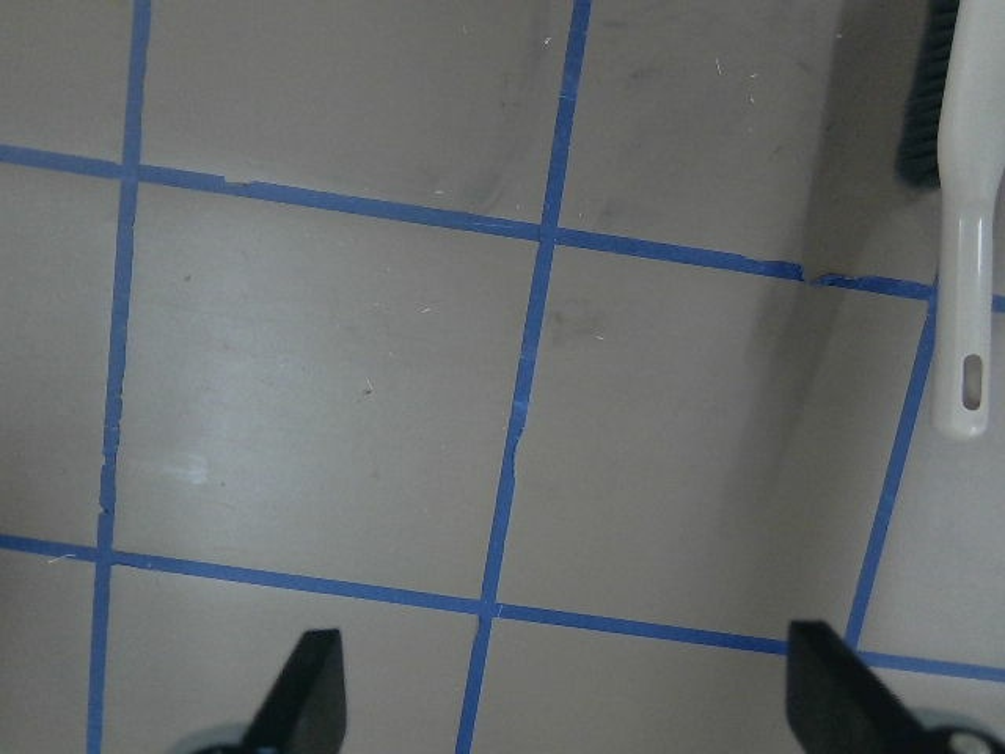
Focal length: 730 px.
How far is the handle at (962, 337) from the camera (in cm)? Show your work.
Actual size ≈ 11.7 cm
Opposite edges: (959, 437), (967, 205)
Size in pixels = √((967 − 959)² + (437 − 205)²) = 232 px
Distance from the camera = focal length × actual size ÷ size in pixels = 730 × 11.7 ÷ 232 = 36.8 cm
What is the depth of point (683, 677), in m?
0.479
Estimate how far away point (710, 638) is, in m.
0.475
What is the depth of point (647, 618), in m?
0.471
